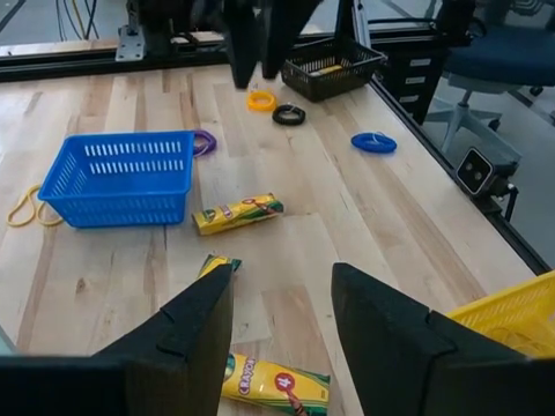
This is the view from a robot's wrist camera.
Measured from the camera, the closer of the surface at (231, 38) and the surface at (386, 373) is the surface at (386, 373).
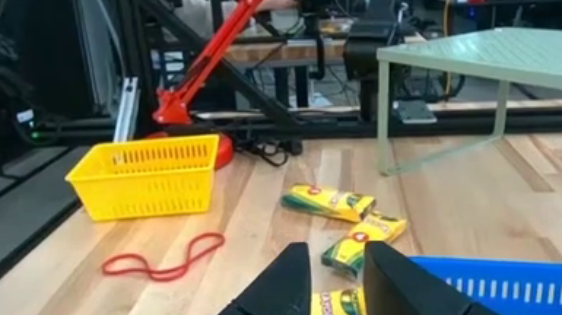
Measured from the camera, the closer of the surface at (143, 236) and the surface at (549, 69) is the surface at (549, 69).
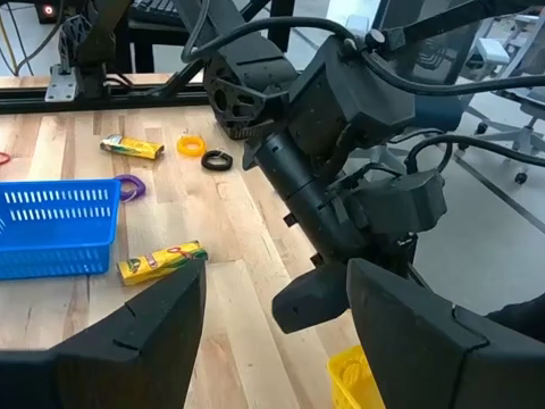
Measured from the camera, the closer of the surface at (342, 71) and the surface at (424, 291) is the surface at (424, 291).
